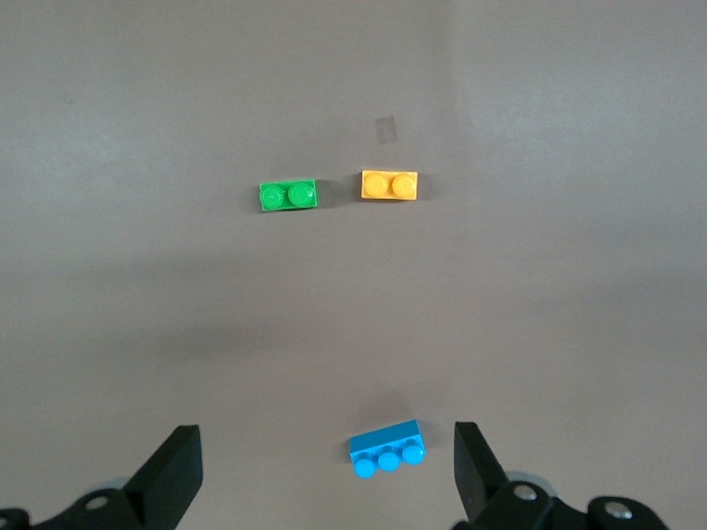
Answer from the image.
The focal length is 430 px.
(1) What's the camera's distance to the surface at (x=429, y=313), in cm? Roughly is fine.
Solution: Depth: 55 centimeters.
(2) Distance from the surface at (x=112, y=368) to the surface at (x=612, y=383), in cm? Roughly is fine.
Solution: My estimate is 66 centimeters.
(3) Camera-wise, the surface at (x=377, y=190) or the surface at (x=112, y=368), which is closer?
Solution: Going with the surface at (x=377, y=190).
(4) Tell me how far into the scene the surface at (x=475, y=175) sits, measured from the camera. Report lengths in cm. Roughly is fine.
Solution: Maybe 52 centimeters.
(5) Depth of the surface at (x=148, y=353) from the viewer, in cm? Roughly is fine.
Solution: 55 centimeters, roughly.
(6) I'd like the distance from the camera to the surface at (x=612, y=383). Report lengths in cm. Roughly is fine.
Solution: 57 centimeters from the camera.
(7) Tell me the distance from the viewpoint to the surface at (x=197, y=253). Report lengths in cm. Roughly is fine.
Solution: It's about 53 centimeters away.
